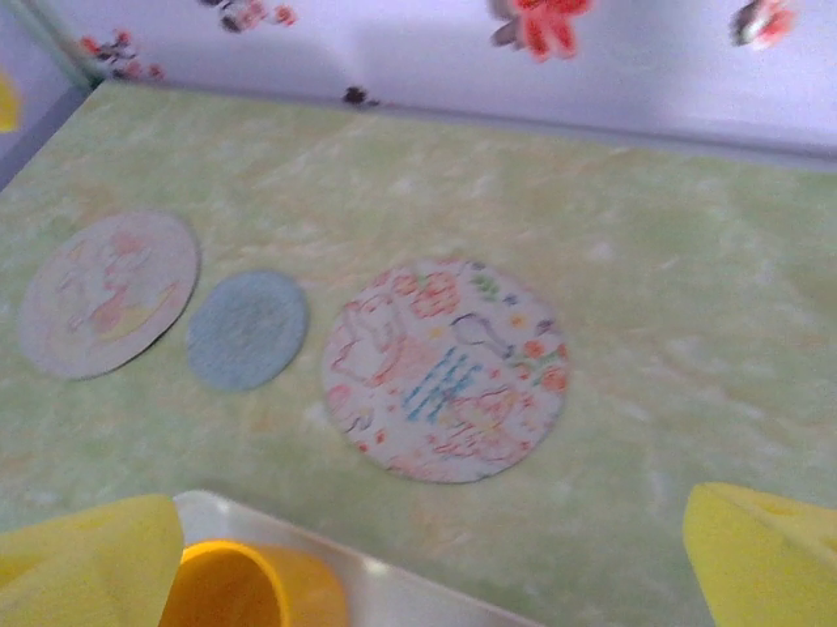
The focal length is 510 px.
### Can you confirm the floral coaster at (445, 370) lies to the right of the end effector?
(A) Yes
(B) No
(A) Yes

